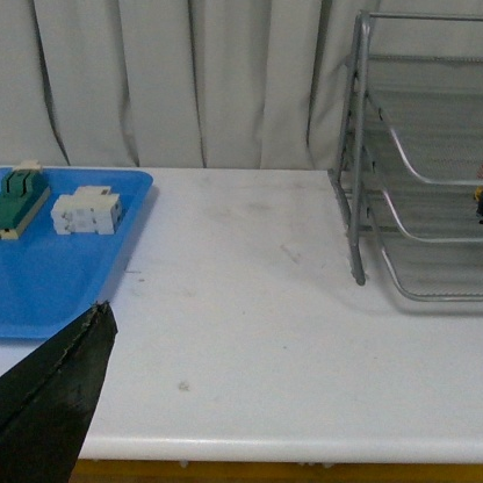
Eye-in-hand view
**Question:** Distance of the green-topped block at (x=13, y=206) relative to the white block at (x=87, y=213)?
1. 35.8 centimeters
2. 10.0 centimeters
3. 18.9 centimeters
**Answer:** 2.

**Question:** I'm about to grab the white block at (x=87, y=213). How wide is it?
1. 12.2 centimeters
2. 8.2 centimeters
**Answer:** 2.

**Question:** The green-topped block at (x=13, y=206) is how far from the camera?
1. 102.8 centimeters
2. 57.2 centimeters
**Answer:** 2.

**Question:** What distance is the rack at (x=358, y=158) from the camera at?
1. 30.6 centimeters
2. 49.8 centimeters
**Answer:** 2.

